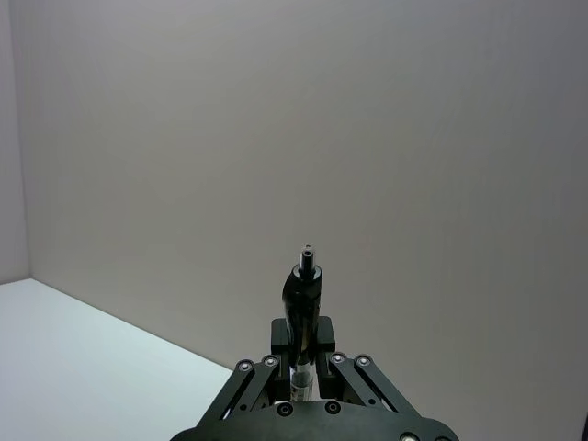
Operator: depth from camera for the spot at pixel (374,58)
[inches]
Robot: 14 inches
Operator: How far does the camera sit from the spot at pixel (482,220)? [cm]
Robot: 33 centimetres
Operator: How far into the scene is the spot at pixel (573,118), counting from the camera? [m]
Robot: 0.28 metres
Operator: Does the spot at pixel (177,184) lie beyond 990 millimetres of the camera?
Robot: No
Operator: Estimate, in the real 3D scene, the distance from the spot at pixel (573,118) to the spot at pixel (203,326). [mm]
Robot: 499 millimetres
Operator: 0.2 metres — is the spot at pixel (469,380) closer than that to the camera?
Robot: No
